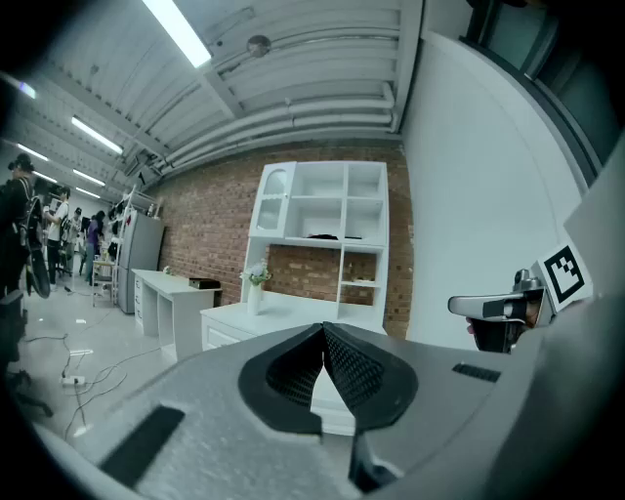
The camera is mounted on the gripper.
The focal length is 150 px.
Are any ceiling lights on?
Yes, several are.
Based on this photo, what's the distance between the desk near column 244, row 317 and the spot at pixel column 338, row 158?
roughly 5.2 feet
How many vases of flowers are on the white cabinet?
There is one vase of flowers on it.
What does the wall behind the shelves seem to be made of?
It seems to be made of brick.
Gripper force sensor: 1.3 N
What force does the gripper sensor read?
1.3 N
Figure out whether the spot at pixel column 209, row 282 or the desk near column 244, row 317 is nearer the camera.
the desk near column 244, row 317
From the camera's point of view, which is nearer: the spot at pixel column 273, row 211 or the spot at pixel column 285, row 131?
the spot at pixel column 273, row 211
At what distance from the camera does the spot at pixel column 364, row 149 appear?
roughly 4.3 feet
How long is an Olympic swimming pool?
50 metres
